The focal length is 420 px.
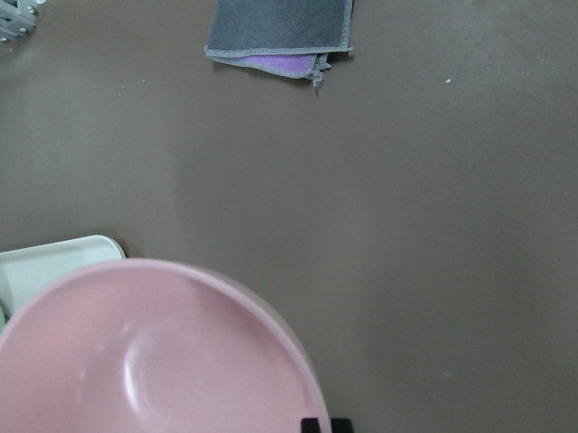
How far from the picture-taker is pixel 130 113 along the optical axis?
431 mm

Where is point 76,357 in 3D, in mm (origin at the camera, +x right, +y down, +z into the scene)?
(-100, 66, 194)

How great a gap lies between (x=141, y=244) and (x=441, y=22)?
1.091 feet

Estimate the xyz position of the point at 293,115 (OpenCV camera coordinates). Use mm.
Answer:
(3, -87, 361)

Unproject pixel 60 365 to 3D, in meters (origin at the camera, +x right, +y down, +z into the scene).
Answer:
(-0.105, 0.069, 0.191)

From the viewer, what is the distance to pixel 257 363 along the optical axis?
193mm

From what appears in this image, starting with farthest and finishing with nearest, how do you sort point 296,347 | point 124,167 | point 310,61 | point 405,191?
point 124,167
point 310,61
point 405,191
point 296,347

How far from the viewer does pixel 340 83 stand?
34.6cm

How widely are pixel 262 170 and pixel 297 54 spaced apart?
103 mm

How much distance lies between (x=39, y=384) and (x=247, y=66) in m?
0.29

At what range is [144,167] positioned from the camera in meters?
0.42

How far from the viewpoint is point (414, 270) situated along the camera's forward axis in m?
0.32

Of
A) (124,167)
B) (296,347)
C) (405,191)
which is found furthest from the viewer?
(124,167)

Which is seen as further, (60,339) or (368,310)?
(368,310)

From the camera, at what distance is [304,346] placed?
1.137 ft

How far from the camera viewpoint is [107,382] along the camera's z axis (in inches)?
7.84

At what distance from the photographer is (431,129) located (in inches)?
12.48

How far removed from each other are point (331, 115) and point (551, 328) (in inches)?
8.81

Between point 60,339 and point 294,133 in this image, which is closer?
point 60,339

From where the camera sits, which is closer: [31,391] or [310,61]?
[31,391]

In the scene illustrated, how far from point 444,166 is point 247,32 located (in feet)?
0.68

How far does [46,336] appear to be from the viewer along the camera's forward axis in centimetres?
18.6

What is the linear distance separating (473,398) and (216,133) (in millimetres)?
303
